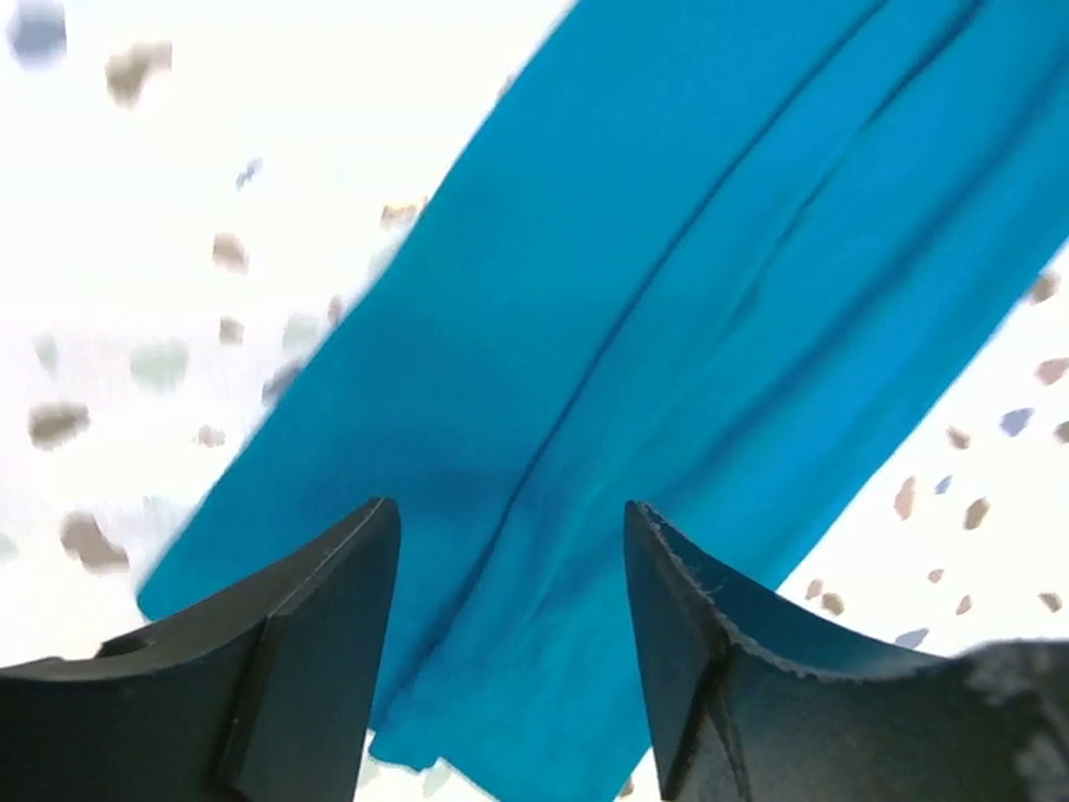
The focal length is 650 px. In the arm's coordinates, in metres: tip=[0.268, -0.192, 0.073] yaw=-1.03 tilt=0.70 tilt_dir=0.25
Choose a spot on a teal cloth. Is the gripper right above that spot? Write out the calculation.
Teal cloth: pixel (702, 284)
Spot straight below the gripper: (470, 449)
Error right in the picture ~ 0.078 m
Error up in the picture ~ 0.052 m
Picture right, in the arm's axes = (cos(yaw), sin(yaw)) = (cos(-1.03), sin(-1.03)) = (0.515, -0.857)
Picture up, in the arm's axes = (-sin(yaw), cos(yaw)) = (0.857, 0.515)
Move = error right * picture right + error up * picture up = 0.078 * (0.515, -0.857) + 0.052 * (0.857, 0.515) = (0.085, -0.040) m
Goal = tip + move = (0.268, -0.192) + (0.085, -0.040) = (0.353, -0.232) m
Distance to move = sqrt(0.085**2 + (-0.040)**2) = 0.094 m
Lined up (within 0.02 m)? 0.094 >= 0.02, so no
